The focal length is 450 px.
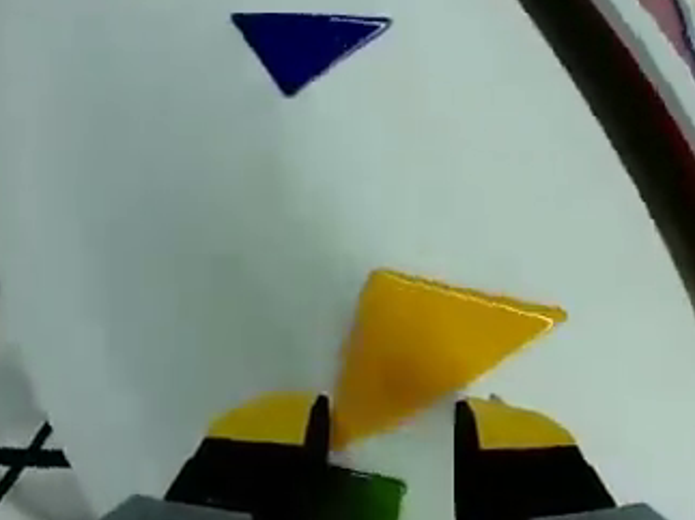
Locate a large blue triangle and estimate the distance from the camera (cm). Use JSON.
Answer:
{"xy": [308, 46], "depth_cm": 13.9}

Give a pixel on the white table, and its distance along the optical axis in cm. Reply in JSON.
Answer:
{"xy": [123, 205], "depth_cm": 15.1}

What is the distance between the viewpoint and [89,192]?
154mm

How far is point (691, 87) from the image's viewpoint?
0.298ft

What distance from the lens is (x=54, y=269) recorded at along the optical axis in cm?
15.7

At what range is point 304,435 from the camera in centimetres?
9.0

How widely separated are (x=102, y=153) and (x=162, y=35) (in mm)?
51

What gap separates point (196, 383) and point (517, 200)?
12.0 cm

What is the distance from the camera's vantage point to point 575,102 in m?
0.124

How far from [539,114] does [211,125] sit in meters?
0.108

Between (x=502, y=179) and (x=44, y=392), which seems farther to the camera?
(x=44, y=392)

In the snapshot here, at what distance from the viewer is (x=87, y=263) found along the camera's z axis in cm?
15.4

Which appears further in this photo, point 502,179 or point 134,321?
point 134,321

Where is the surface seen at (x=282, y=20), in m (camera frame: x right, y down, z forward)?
(-0.024, -0.082, 0.140)

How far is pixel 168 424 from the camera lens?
0.148 metres

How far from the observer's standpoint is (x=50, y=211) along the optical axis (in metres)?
0.158

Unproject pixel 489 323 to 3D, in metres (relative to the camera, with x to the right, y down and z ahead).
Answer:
(0.042, 0.020, 0.130)

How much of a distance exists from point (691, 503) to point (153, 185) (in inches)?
9.13

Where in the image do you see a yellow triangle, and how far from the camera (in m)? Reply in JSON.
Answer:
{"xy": [424, 336], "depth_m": 0.133}
